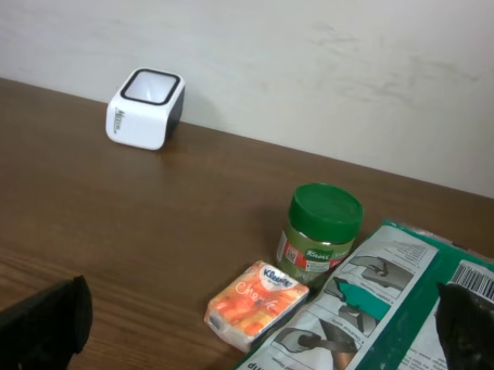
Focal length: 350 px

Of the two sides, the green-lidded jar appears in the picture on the right.
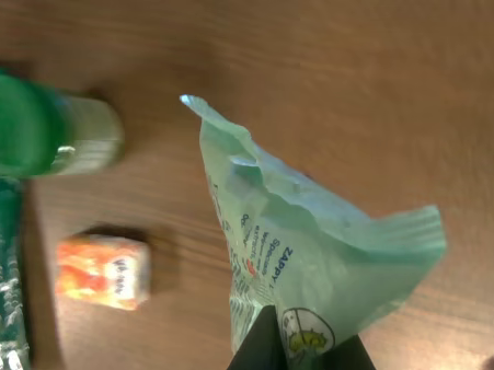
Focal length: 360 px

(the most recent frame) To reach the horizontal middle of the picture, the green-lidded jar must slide right.
